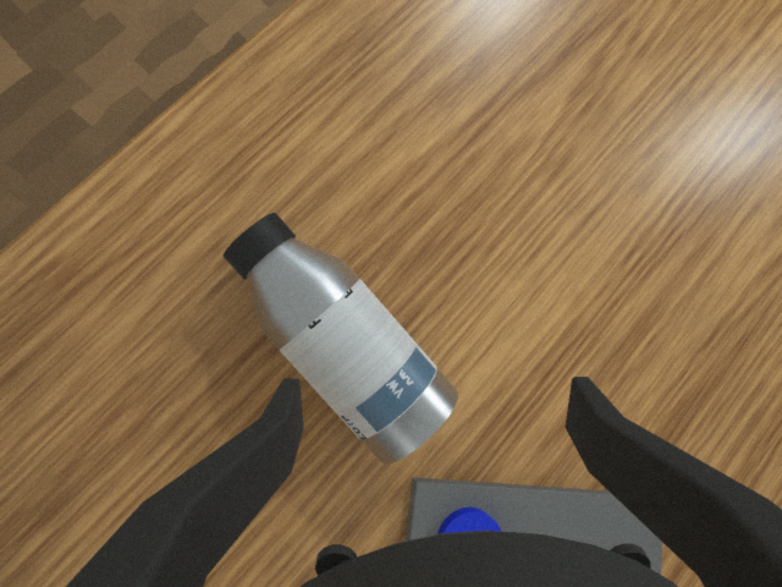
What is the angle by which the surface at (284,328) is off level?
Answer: About 44 degrees
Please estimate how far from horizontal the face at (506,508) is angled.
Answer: About 0 degrees
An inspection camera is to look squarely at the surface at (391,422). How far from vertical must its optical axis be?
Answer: About 24 degrees
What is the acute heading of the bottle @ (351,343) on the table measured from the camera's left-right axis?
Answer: About 48 degrees
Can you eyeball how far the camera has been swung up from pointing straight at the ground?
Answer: About 13 degrees
